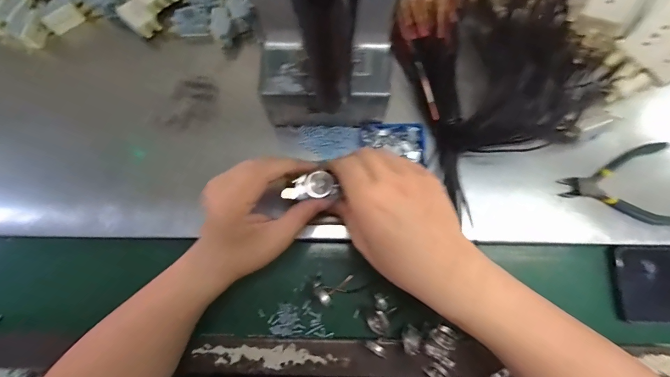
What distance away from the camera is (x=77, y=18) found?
442 mm

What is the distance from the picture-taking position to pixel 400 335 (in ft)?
1.179

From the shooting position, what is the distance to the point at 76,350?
0.329 metres

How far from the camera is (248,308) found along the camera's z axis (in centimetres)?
38.2

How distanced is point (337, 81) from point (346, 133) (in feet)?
0.397

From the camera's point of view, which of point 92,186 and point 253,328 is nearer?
point 253,328

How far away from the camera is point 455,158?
0.386m

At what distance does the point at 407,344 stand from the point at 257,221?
0.195m

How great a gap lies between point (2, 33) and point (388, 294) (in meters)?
0.556

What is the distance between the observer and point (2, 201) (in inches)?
40.50

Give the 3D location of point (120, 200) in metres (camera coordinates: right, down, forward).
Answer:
(-0.775, 0.044, 1.275)

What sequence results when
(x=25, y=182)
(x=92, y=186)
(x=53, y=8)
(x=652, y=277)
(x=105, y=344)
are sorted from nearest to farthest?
1. (x=105, y=344)
2. (x=53, y=8)
3. (x=652, y=277)
4. (x=25, y=182)
5. (x=92, y=186)

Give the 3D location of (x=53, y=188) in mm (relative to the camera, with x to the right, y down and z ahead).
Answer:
(-891, -1, 1113)

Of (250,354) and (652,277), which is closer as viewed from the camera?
(250,354)

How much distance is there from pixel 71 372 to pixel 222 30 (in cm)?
38.2

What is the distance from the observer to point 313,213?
1.014ft

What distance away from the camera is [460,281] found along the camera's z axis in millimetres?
248

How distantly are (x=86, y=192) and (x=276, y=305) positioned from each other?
3.734ft

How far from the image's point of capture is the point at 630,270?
485mm

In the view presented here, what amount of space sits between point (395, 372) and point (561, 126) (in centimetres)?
31.8

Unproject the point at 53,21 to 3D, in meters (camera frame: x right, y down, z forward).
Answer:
(-0.333, -0.197, 0.417)

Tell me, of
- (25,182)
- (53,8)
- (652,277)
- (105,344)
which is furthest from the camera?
(25,182)

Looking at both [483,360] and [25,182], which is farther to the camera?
[25,182]
